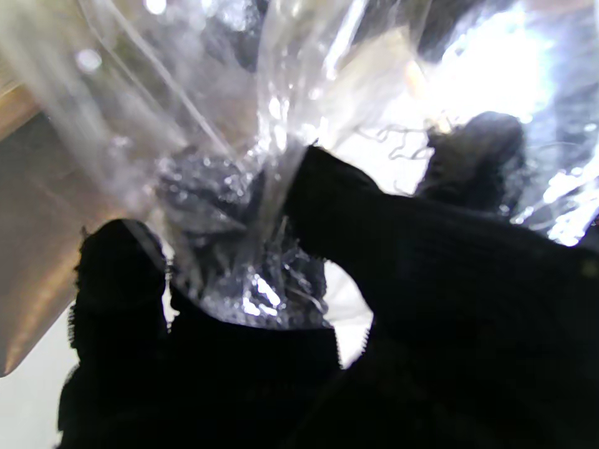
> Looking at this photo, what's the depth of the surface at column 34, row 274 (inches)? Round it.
Around 15in.
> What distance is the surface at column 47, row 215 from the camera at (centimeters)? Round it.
About 40cm.
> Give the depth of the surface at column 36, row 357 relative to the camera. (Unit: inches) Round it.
14in or so.
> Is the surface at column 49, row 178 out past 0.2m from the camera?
yep
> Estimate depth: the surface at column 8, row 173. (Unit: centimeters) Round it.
It's about 38cm away.
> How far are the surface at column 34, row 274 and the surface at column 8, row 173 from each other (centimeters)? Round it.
About 12cm.
